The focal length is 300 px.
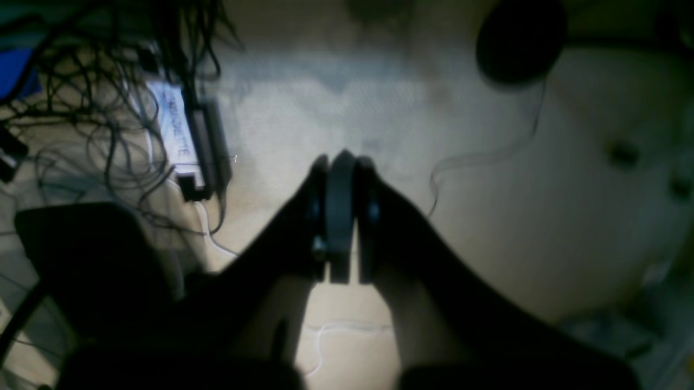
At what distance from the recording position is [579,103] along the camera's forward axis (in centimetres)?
23.6

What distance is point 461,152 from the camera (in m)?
0.245

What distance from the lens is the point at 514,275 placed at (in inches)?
12.18
